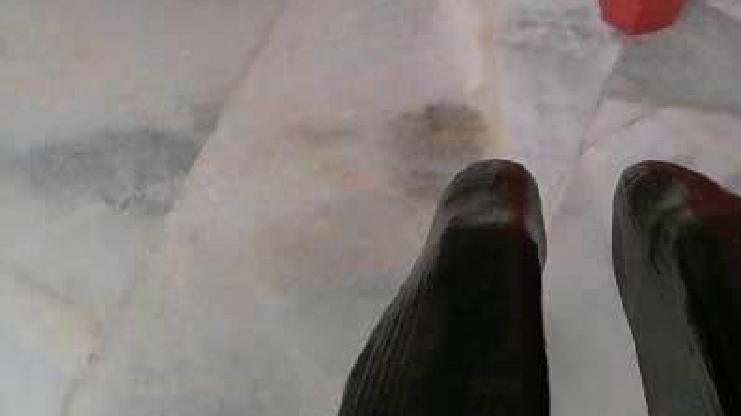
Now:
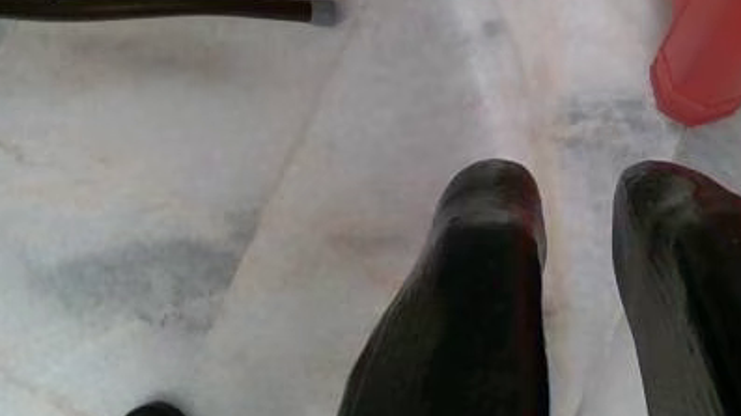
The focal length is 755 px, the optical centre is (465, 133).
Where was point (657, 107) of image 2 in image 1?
[602, 16]
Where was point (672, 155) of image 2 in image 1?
[614, 61]
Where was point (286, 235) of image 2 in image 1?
[246, 126]
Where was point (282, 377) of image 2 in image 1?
[235, 256]
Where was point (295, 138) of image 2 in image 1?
[260, 38]
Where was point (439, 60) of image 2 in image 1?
out of view
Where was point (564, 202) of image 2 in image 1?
[510, 101]
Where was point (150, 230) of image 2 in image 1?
[118, 119]
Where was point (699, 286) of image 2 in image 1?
on the gripper
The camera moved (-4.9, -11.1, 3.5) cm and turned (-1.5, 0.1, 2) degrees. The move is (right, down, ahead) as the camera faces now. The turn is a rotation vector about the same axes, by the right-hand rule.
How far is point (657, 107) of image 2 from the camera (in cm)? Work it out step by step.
Same point in image 1: (602, 16)
Lens distortion: small
Corrected for the turn = (602, 16) rotated by (1.5, -0.1, -2) degrees = (597, -9)
Shift in y = -9 − 107 = -116 px
Pixels from centre = -9 − 133 = -142 px
Depth = (focal length × move down − pixels from centre × move ahead) ÷ shift = (755 × (-11.1) − (-142) × 3.5) ÷ (-116) = (-8380.5 − (-497)) ÷ (-116) = -7883.5 ÷ (-116) = 68.0 cm
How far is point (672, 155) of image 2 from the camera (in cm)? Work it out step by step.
Same point in image 1: (614, 61)
Lens distortion: small
Corrected for the turn = (614, 61) rotated by (1.5, -0.1, -2) degrees = (610, 36)
Shift in y = 36 − 155 = -119 px
Pixels from centre = 36 − 133 = -97 px
Depth = (focal length × move down − pixels from centre × move ahead) ÷ shift = (755 × (-11.1) − (-97) × 3.5) ÷ (-119) = (-8380.5 − (-339.5)) ÷ (-119) = -8041 ÷ (-119) = 67.6 cm
